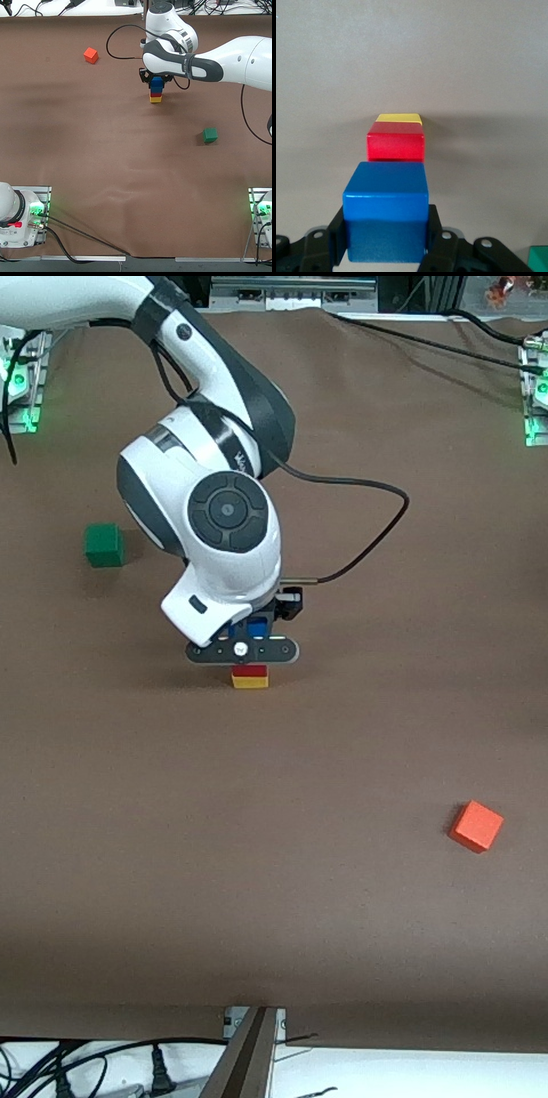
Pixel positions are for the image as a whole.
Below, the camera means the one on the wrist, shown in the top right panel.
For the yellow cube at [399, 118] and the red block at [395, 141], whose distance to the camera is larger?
The yellow cube.

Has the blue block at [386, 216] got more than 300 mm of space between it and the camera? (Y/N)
N.

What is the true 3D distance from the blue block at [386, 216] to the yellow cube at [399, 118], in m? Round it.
0.14 m.

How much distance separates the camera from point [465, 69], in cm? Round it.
26 cm.

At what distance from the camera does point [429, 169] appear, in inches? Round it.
12 in.

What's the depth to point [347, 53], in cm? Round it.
25 cm.

